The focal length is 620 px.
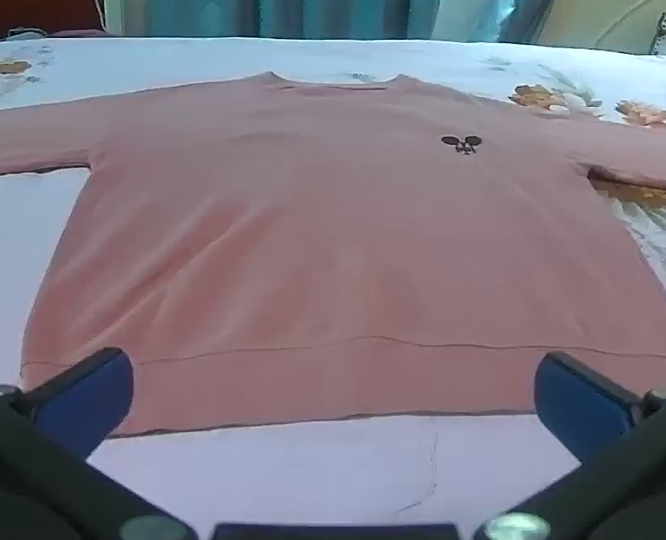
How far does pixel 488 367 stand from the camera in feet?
1.187

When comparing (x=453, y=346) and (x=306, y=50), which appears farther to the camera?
(x=306, y=50)

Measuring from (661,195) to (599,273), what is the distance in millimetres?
199

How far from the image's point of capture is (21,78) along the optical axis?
73.4 centimetres

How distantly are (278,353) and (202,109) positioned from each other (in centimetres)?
38.9

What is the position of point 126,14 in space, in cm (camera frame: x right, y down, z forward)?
(-61.2, -74.0, 163.2)

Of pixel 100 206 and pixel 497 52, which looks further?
pixel 497 52

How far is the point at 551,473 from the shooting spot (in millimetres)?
305

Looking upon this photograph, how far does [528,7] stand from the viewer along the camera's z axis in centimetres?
155.0

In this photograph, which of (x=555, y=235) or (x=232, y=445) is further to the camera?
(x=555, y=235)

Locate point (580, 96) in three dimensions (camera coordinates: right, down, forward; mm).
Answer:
(348, -237, 789)

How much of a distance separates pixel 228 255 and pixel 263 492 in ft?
0.639

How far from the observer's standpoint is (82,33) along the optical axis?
158.8cm

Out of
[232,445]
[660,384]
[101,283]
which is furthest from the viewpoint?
[101,283]

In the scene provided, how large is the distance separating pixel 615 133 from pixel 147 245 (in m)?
0.561

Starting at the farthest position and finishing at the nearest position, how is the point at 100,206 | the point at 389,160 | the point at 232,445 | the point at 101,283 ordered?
the point at 389,160, the point at 100,206, the point at 101,283, the point at 232,445

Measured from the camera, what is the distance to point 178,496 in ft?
0.928

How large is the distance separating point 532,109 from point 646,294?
0.379 meters

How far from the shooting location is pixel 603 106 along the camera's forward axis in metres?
0.766

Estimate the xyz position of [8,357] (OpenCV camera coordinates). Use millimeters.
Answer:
(-198, 57, 339)

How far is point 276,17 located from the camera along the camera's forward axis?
1611 millimetres

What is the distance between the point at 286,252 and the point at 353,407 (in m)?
0.148

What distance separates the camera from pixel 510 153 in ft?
2.027
